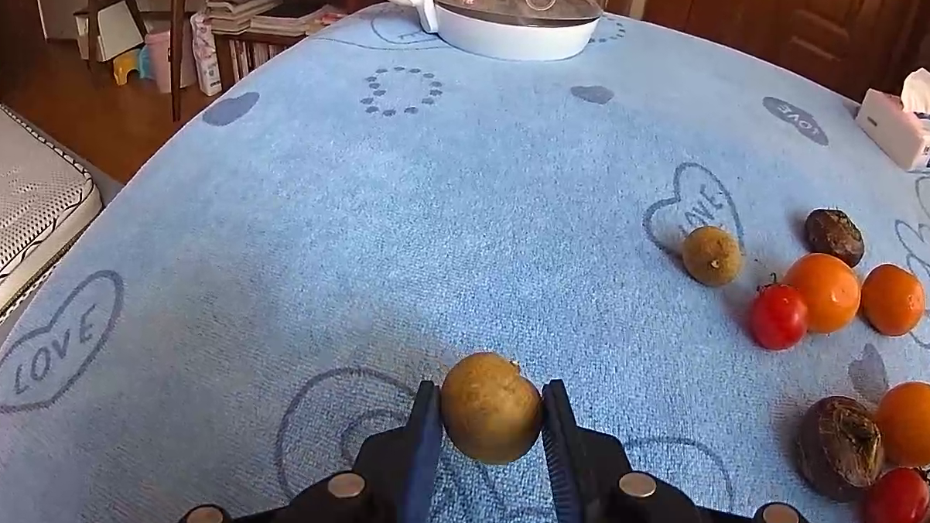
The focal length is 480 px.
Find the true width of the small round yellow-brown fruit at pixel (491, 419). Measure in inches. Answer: 1.1 in
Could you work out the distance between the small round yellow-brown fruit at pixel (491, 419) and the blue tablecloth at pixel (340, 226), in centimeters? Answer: 12.1 cm
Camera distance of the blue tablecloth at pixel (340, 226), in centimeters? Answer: 19.5 cm
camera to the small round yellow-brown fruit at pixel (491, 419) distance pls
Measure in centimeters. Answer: 10.7 cm
